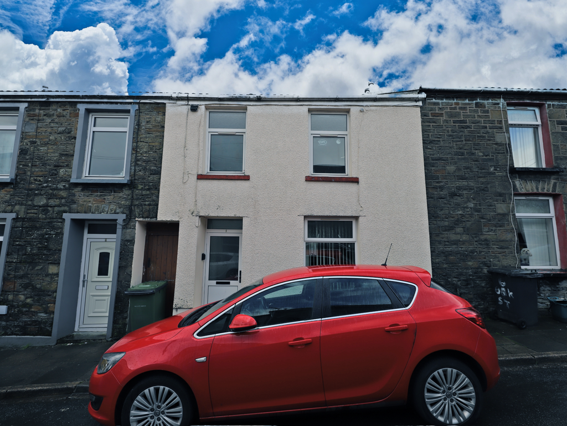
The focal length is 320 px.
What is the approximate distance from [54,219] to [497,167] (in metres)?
10.1

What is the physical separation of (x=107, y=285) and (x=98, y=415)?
190 inches

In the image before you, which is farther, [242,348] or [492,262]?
[492,262]

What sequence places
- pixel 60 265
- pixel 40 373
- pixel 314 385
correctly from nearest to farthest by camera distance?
pixel 314 385, pixel 40 373, pixel 60 265

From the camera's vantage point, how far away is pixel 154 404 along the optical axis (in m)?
3.01

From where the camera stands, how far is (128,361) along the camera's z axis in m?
3.04

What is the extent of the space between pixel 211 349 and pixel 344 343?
1.28 meters

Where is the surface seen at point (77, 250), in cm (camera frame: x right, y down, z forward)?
(-468, 85, 720)

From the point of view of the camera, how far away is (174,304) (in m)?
6.67

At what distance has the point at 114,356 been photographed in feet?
10.3

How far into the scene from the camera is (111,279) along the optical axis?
7.27m

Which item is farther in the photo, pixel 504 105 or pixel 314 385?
pixel 504 105

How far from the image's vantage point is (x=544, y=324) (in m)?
6.44

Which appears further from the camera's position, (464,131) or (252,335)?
(464,131)

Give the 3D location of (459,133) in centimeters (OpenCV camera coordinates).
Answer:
(419, -189, 753)

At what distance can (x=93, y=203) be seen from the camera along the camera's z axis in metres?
7.07

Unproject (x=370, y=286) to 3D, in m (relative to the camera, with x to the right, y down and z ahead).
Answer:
(0.92, 0.78, 3.37)

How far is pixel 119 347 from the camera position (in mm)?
3252

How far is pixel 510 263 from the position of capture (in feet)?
23.4

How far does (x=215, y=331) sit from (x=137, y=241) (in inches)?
182

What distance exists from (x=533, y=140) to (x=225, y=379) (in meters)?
8.97

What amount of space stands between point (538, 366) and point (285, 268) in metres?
4.51

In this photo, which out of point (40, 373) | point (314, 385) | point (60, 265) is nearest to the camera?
point (314, 385)
